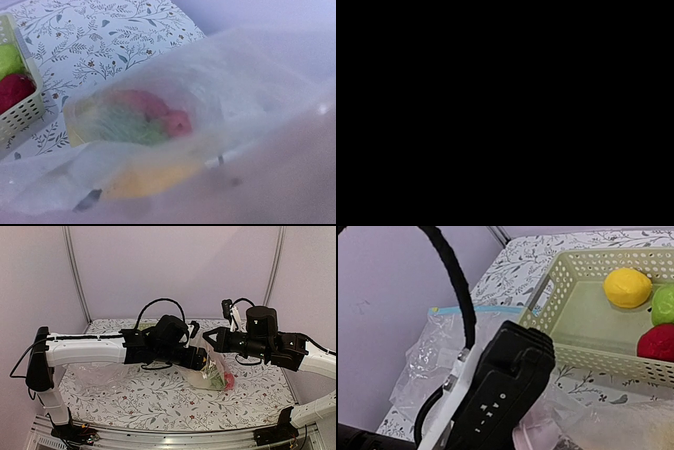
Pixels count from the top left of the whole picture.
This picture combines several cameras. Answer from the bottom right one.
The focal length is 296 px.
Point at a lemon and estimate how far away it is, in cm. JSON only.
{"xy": [627, 287], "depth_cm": 45.5}
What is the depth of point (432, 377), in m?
0.555
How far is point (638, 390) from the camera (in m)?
0.399
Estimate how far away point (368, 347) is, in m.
0.686
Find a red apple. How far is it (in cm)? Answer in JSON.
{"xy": [663, 343], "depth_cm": 34.1}
